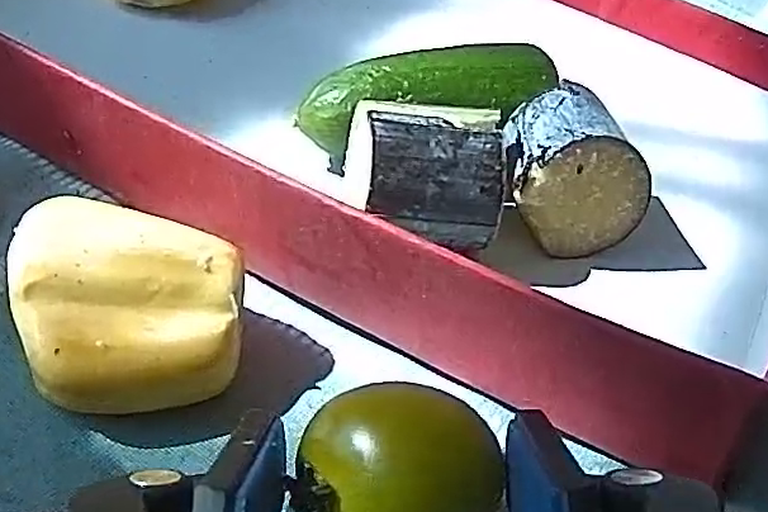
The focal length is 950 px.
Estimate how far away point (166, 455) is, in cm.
17.2
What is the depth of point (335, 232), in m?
0.193
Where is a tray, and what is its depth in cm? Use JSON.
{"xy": [276, 209], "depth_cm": 19.9}
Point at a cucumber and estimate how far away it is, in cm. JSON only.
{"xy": [428, 89], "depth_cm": 24.7}
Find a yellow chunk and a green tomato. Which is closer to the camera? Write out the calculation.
Yellow chunk: pixel (119, 304), depth: about 17.6 cm
Green tomato: pixel (397, 477), depth: about 14.4 cm
Comparison: 14.4 < 17.6
Closer: green tomato
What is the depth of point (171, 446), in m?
0.175
